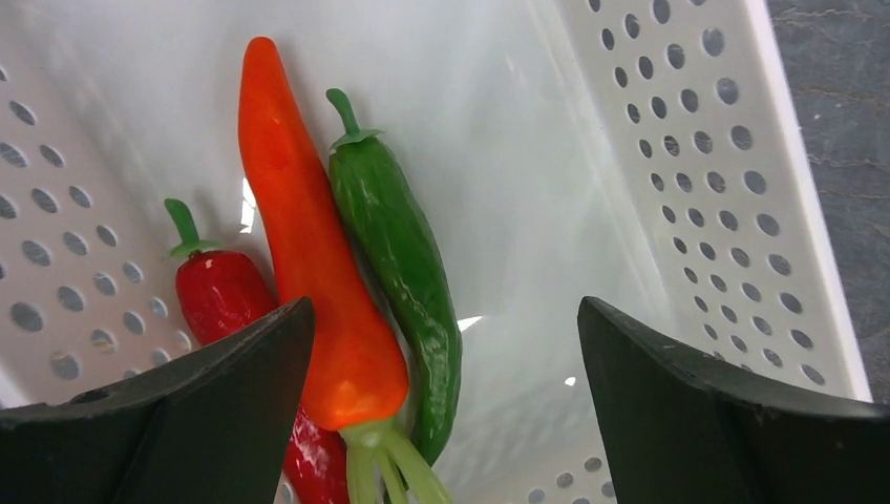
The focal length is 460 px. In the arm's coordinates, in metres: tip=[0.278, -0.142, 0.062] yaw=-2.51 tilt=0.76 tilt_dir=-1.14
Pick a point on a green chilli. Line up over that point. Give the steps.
Green chilli: at (404, 264)
Spot straight below the gripper: (436, 295)
Error right in the picture ≈ -0.012 m
Error up in the picture ≈ 0.012 m
Picture right, in the arm's axes = (cos(yaw), sin(yaw)) = (cos(-2.51), sin(-2.51)) = (-0.807, -0.590)
Picture up, in the arm's axes = (-sin(yaw), cos(yaw)) = (0.590, -0.807)
Move = error right × picture right + error up × picture up = -0.012 × (-0.807, -0.590) + 0.012 × (0.590, -0.807) = (0.017, -0.003) m
Goal = tip + move = (0.278, -0.142) + (0.017, -0.003) = (0.295, -0.145) m
Distance to move = √(0.017² + (-0.003)²) = 0.017 m
Already lined up (within 0.02 m)? 0.017 < 0.02, so yes
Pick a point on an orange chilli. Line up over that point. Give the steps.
Orange chilli: at (305, 242)
Spot straight below the gripper: (436, 295)
Error right in the picture ≈ -0.046 m
Error up in the picture ≈ 0.021 m
Picture right, in the arm's axes = (cos(yaw), sin(yaw)) = (cos(-2.51), sin(-2.51)) = (-0.807, -0.590)
Picture up, in the arm's axes = (-sin(yaw), cos(yaw)) = (0.590, -0.807)
Move = error right × picture right + error up × picture up = -0.046 × (-0.807, -0.590) + 0.021 × (0.590, -0.807) = (0.050, 0.010) m
Goal = tip + move = (0.278, -0.142) + (0.050, 0.010) = (0.328, -0.132) m
Distance to move = √(0.050² + 0.010²) = 0.051 m
Already lined up (within 0.02 m)? 0.051 ≥ 0.02, so no
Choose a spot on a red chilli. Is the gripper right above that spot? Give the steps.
Red chilli: at (219, 295)
Spot straight below the gripper: (436, 295)
Error right in the picture ≈ -0.077 m
Error up in the picture ≈ 0.003 m
Picture right, in the arm's axes = (cos(yaw), sin(yaw)) = (cos(-2.51), sin(-2.51)) = (-0.807, -0.590)
Picture up, in the arm's axes = (-sin(yaw), cos(yaw)) = (0.590, -0.807)
Move = error right × picture right + error up × picture up = -0.077 × (-0.807, -0.590) + 0.003 × (0.590, -0.807) = (0.064, 0.043) m
Goal = tip + move = (0.278, -0.142) + (0.064, 0.043) = (0.342, -0.099) m
Distance to move = √(0.064² + 0.043²) = 0.077 m
Lined up (within 0.02 m)? 0.077 ≥ 0.02, so no
